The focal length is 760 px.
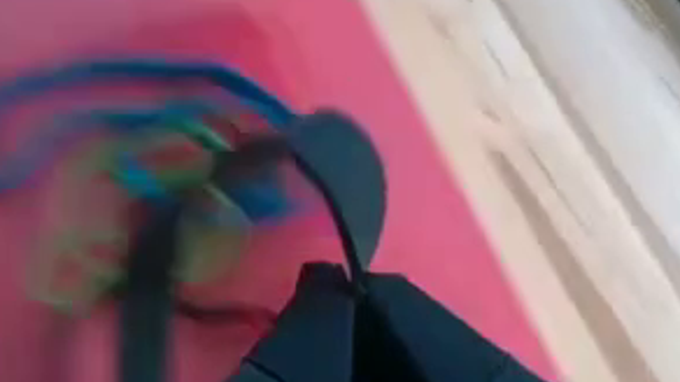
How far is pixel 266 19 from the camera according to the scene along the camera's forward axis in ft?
1.052

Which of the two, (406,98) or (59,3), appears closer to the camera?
(59,3)

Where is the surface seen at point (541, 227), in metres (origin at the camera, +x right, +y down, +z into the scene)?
(0.081, 0.014, 0.312)

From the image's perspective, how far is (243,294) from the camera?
10.60 inches

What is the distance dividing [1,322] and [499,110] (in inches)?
8.49

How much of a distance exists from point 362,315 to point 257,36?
242 millimetres

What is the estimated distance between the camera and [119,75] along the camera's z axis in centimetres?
29.4

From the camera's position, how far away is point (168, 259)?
264mm

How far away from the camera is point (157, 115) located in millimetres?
287

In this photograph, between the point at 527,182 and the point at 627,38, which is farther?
the point at 627,38

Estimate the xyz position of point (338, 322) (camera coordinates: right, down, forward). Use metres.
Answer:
(0.000, 0.015, 0.086)

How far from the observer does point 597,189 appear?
0.325 meters

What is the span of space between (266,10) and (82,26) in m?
0.077

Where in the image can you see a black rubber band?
[336,173]

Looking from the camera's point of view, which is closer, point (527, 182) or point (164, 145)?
point (164, 145)

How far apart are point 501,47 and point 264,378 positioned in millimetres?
298

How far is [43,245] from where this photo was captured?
0.261 metres

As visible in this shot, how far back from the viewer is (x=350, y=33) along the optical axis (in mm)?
327
